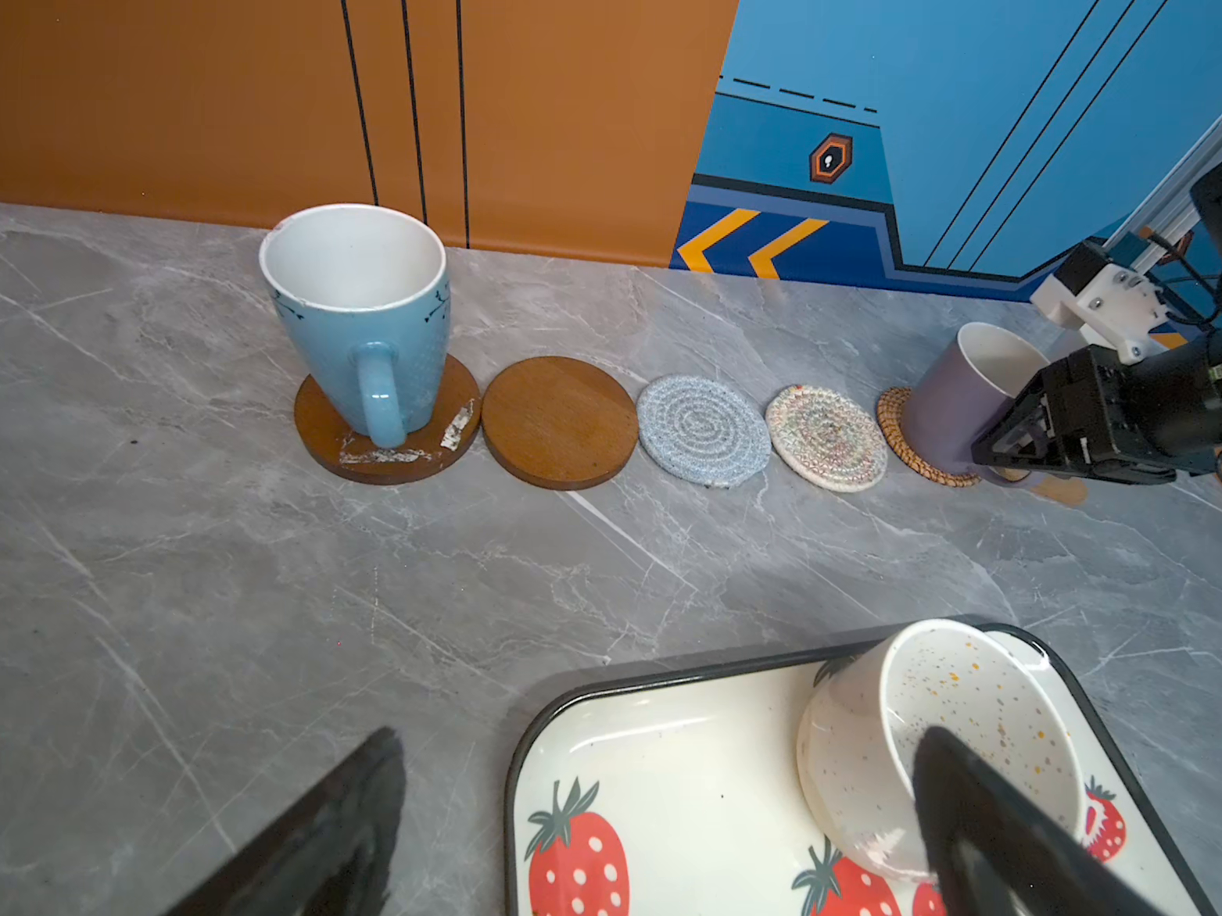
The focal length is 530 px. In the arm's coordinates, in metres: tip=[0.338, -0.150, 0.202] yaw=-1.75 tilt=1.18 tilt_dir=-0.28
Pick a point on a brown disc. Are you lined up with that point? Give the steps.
Brown disc: at (327, 438)
Going straight down, the gripper lands at: (549, 867)
Error right in the image ≈ -0.157 m
Error up in the image ≈ 0.193 m
Image right, in the arm's axes = (cos(yaw), sin(yaw)) = (cos(-1.75), sin(-1.75)) = (-0.178, -0.984)
Image up, in the arm's axes = (-sin(yaw), cos(yaw)) = (0.984, -0.178)
Move = error right × image right + error up × image up = -0.157 × (-0.178, -0.984) + 0.193 × (0.984, -0.178) = (0.218, 0.120) m
Target = tip + move = (0.338, -0.150) + (0.218, 0.120) = (0.556, -0.030) m
Length of the move = √(0.218² + 0.120²) = 0.249 m
Lined up (within 0.02 m)? 0.249 ≥ 0.02, so no
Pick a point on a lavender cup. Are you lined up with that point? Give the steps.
Lavender cup: at (946, 398)
Going straight down, the gripper lands at: (549, 867)
Error right in the image ≈ 0.263 m
Error up in the image ≈ 0.274 m
Image right, in the arm's axes = (cos(yaw), sin(yaw)) = (cos(-1.75), sin(-1.75)) = (-0.178, -0.984)
Image up, in the arm's axes = (-sin(yaw), cos(yaw)) = (0.984, -0.178)
Move = error right × image right + error up × image up = 0.263 × (-0.178, -0.984) + 0.274 × (0.984, -0.178) = (0.223, -0.308) m
Target = tip + move = (0.338, -0.150) + (0.223, -0.308) = (0.561, -0.458) m
Length of the move = √(0.223² + (-0.308)²) = 0.380 m
Lined up (within 0.02 m)? 0.380 ≥ 0.02, so no
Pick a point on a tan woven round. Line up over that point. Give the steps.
Tan woven round: at (895, 421)
Going straight down, the gripper lands at: (549, 867)
Error right in the image ≈ 0.264 m
Error up in the image ≈ 0.303 m
Image right, in the arm's axes = (cos(yaw), sin(yaw)) = (cos(-1.75), sin(-1.75)) = (-0.178, -0.984)
Image up, in the arm's axes = (-sin(yaw), cos(yaw)) = (0.984, -0.178)
Move = error right × image right + error up × image up = 0.264 × (-0.178, -0.984) + 0.303 × (0.984, -0.178) = (0.251, -0.314) m
Target = tip + move = (0.338, -0.150) + (0.251, -0.314) = (0.589, -0.464) m
Length of the move = √(0.251² + (-0.314)²) = 0.402 m
Already lined up (within 0.02 m)? 0.402 ≥ 0.02, so no
